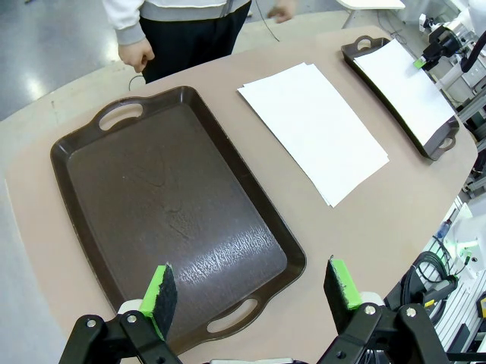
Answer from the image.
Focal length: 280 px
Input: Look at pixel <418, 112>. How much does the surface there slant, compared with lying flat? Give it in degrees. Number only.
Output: 1
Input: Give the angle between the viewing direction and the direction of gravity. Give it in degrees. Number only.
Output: 25
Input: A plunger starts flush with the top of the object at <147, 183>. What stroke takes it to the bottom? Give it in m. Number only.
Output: 0.02
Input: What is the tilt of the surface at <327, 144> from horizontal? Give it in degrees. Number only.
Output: 0
